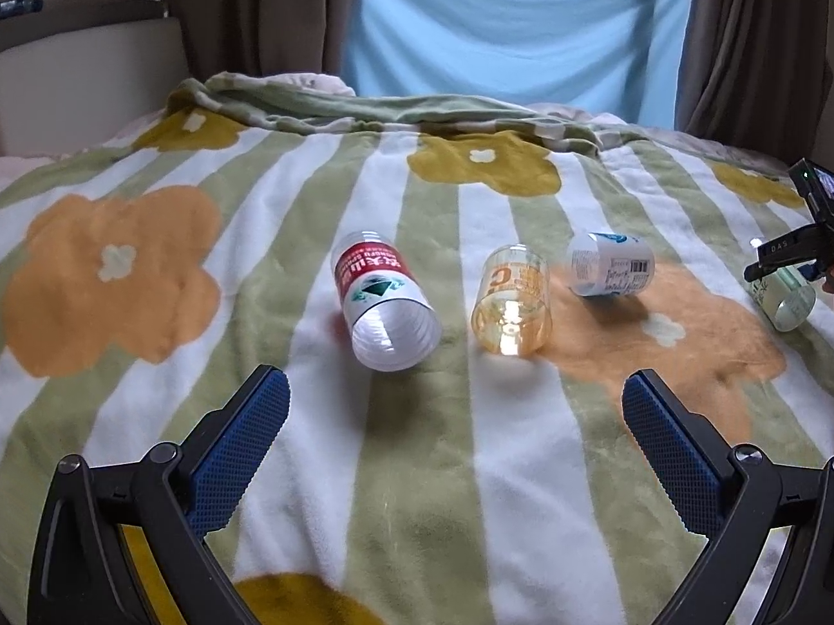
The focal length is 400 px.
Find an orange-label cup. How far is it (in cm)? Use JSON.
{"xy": [513, 298], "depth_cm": 29.1}
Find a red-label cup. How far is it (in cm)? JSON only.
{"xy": [384, 302], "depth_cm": 24.9}
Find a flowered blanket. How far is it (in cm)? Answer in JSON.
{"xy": [458, 508], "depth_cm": 18.4}
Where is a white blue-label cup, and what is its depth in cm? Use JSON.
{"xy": [613, 263], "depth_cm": 34.4}
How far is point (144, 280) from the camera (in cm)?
29.5
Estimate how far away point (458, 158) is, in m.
0.632
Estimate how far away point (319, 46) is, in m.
0.893
